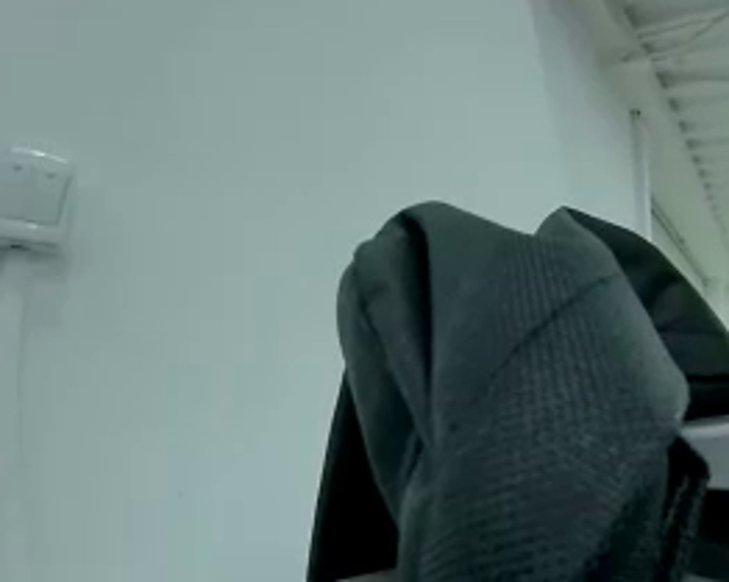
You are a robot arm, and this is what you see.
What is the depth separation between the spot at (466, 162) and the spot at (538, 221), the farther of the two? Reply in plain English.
The spot at (538, 221) is farther from the camera than the spot at (466, 162) by 18.2 centimeters.
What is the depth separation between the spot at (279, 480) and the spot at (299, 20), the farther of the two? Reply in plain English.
The spot at (299, 20) is farther from the camera than the spot at (279, 480) by 9.6 centimeters.
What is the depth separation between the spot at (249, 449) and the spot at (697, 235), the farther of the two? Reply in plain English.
The spot at (697, 235) is farther from the camera than the spot at (249, 449) by 252.7 centimeters.
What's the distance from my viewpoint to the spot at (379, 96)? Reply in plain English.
The estimated depth of the spot at (379, 96) from the camera is 74.0 centimeters.
